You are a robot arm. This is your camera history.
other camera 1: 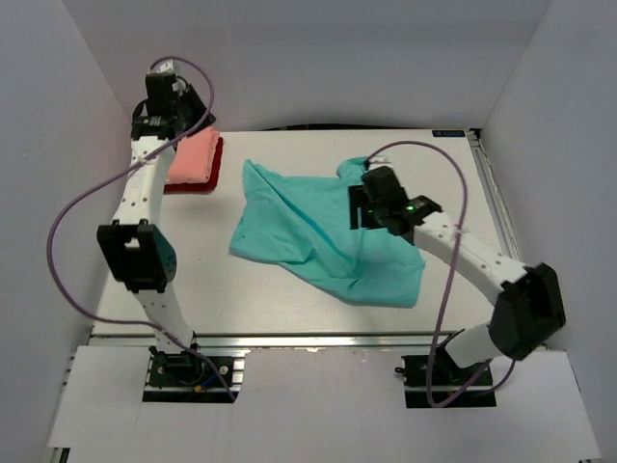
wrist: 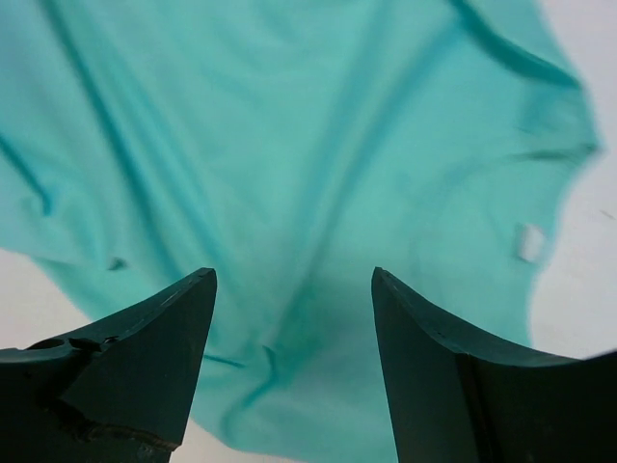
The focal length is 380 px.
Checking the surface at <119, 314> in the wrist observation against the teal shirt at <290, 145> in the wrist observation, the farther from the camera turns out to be the teal shirt at <290, 145> in the wrist observation.
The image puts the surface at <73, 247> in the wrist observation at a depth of 29.9 centimeters.
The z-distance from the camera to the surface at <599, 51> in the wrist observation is 26.4 centimeters.
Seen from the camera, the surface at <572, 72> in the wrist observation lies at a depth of 26.6 centimeters.
